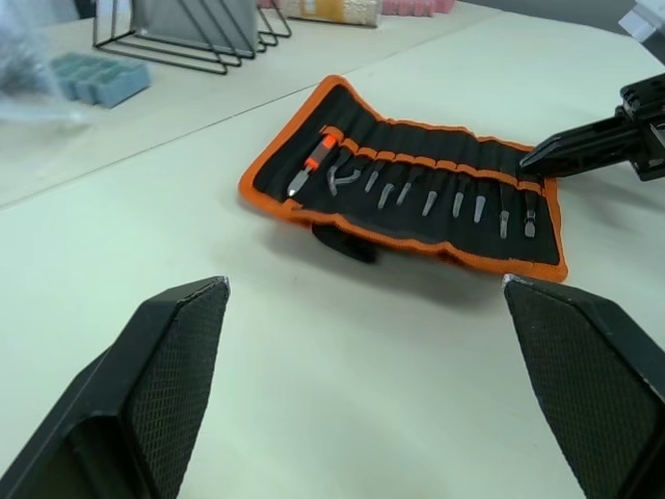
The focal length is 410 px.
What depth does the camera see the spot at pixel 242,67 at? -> roughly 0.489m
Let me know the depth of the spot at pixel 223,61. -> roughly 0.486m
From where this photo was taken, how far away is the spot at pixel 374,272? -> roughly 0.238m
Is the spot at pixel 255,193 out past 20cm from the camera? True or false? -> true
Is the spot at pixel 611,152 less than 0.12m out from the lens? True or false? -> false
